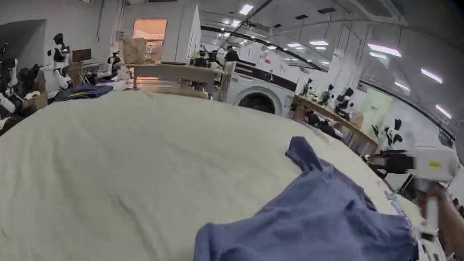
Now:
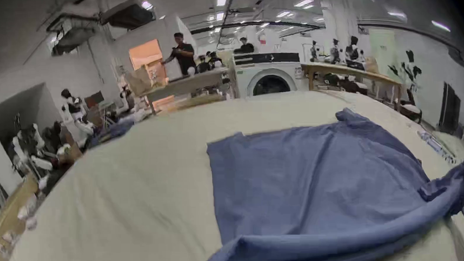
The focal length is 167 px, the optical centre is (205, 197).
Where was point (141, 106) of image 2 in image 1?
[124, 77]
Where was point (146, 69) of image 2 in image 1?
[145, 42]
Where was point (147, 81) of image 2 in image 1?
[142, 54]
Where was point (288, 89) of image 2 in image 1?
[273, 112]
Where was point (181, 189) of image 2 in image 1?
[150, 178]
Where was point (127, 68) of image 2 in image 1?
[126, 35]
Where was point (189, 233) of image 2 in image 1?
[153, 235]
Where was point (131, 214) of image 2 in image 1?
[83, 191]
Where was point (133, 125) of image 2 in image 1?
[110, 91]
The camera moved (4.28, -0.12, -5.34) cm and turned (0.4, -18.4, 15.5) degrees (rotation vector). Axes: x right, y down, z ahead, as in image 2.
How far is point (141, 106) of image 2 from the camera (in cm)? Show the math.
Same point in image 1: (124, 77)
Lens distortion: too large to triangulate
Estimated depth ≈ 344.0 cm
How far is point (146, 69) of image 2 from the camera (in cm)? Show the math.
Same point in image 1: (145, 42)
Lens distortion: too large to triangulate
Estimated depth ≈ 119.1 cm
